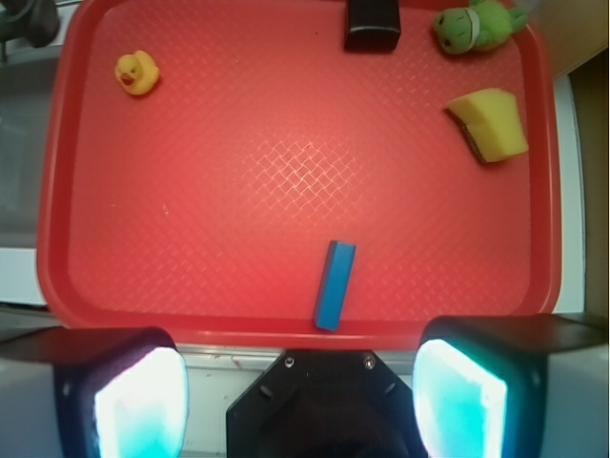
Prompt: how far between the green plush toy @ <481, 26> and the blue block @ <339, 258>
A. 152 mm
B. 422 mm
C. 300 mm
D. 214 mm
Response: D.

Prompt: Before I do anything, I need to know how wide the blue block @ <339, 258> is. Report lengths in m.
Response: 0.019 m

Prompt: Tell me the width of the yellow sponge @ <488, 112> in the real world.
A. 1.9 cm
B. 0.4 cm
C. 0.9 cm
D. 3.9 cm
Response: D.

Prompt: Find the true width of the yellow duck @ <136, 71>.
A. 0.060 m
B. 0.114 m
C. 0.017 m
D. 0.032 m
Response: D.

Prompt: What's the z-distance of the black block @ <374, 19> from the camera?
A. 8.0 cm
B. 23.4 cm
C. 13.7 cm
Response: B.

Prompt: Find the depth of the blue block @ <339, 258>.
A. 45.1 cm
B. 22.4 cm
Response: B.

